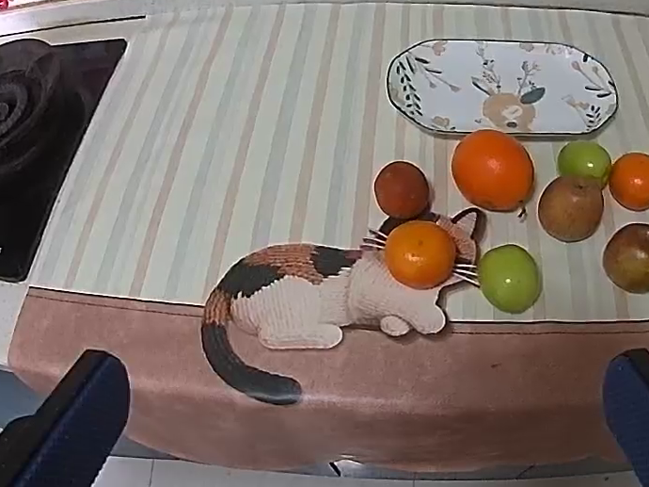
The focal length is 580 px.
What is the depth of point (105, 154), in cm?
65.8
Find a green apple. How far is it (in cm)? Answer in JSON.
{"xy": [509, 272], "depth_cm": 49.2}
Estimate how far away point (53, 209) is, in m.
0.614
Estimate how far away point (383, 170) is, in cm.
56.6
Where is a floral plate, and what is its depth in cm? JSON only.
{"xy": [535, 89], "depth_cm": 67.0}
